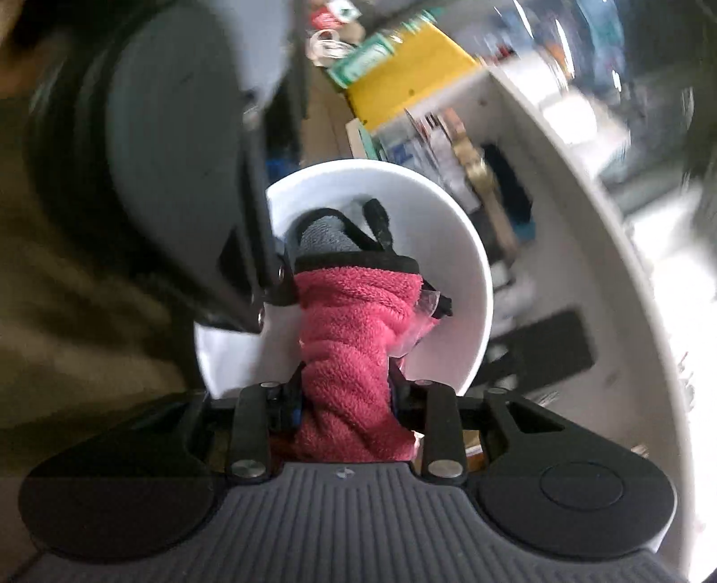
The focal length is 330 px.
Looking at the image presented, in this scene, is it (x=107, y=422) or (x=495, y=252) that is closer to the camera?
(x=107, y=422)

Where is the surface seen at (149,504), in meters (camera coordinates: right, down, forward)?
(-0.033, 0.035, 0.040)

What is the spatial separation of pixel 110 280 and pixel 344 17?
67.4cm

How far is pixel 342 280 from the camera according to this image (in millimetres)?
127

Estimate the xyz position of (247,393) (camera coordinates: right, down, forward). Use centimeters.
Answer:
(-2.9, 2.9, 9.0)

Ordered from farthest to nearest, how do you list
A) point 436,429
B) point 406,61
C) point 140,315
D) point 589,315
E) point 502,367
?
point 406,61
point 589,315
point 502,367
point 140,315
point 436,429

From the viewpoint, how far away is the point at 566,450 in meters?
0.05

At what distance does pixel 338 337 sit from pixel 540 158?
0.48 meters

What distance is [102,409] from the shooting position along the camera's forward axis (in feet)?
0.31

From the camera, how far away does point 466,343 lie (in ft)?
0.47

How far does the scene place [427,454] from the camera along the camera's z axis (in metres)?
0.06

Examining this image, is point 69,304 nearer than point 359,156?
Yes

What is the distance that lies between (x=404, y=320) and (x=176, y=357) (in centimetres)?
10.0

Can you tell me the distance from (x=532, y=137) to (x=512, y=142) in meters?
0.10

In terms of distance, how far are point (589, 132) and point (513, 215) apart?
18.9 cm

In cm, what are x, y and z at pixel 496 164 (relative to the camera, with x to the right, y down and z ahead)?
(24.1, -20.9, 47.5)

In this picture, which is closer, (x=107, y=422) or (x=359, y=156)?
(x=107, y=422)

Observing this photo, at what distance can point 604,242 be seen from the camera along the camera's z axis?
0.30 m

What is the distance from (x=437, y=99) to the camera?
42.5cm

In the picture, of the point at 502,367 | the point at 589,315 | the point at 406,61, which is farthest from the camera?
the point at 406,61

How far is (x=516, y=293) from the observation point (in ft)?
1.28

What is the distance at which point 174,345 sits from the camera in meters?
0.14

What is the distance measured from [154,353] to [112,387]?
26 mm
